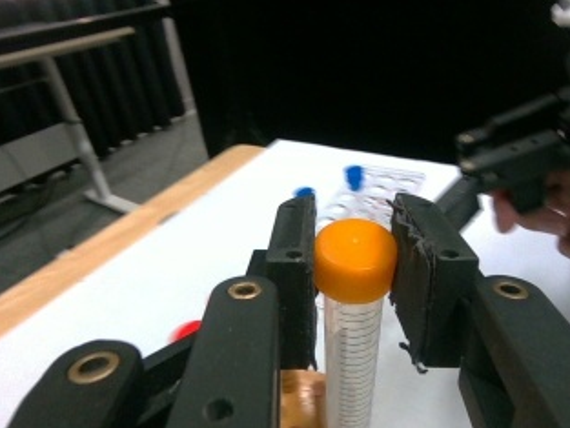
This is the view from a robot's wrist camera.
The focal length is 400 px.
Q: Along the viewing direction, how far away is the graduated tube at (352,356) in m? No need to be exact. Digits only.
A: 0.10
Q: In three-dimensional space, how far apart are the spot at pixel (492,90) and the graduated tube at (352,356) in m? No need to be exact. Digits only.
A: 0.94
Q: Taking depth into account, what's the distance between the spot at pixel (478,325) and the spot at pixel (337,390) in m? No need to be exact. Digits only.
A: 0.06
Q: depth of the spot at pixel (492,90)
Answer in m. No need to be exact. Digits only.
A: 0.86
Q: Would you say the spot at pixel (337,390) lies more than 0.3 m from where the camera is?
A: no
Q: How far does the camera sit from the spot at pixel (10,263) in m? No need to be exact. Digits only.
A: 1.62
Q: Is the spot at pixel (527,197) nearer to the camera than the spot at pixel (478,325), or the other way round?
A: spot at pixel (478,325)
